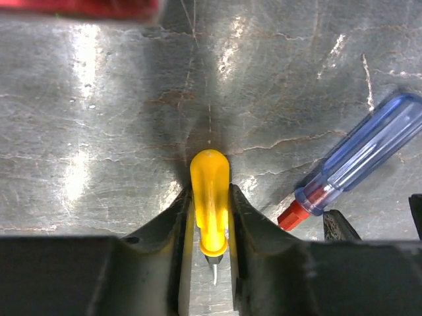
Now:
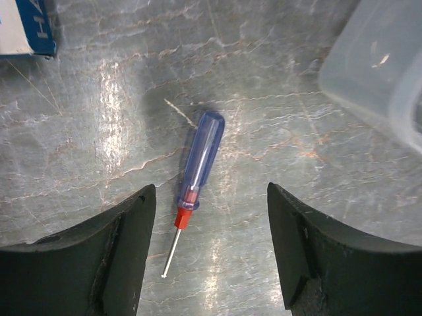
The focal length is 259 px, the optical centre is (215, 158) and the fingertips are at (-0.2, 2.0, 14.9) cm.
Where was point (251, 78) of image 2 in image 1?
out of view
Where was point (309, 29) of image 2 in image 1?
out of view
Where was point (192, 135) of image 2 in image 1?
[359, 117]
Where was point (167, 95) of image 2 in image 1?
[371, 48]
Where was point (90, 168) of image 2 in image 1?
[199, 135]
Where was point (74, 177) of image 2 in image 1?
[169, 143]
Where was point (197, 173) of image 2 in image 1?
[342, 172]
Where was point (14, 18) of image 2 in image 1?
out of view
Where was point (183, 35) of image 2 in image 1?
out of view
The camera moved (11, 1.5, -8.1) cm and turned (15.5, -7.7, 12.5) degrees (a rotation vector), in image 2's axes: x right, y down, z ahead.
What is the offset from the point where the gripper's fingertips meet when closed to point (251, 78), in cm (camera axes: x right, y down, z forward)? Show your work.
Match in image 1: out of view, so can't triangulate
Depth ≈ 20.0 cm
Right of the camera = (x - centre x) * depth / focal length = (251 - 215) * 20.0 / 259 = 2.8 cm
Down from the camera = (y - centre y) * depth / focal length = (78 - 158) * 20.0 / 259 = -6.2 cm
Offset = (right, down, depth) - fingertips = (2.8, -6.2, 20.0) - (-0.2, 2.0, 14.9) = (3.0, -8.2, 5.1) cm
Between the fingers? no
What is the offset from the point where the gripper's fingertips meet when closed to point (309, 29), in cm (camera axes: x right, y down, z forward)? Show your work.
Match in image 1: out of view, so can't triangulate
Depth ≈ 19.3 cm
Right of the camera ≈ 7.1 cm
Down from the camera ≈ -9.8 cm
Offset = (right, down, depth) - fingertips = (7.1, -9.8, 19.3) - (-0.2, 2.0, 14.9) = (7.3, -11.8, 4.4) cm
Between the fingers? no
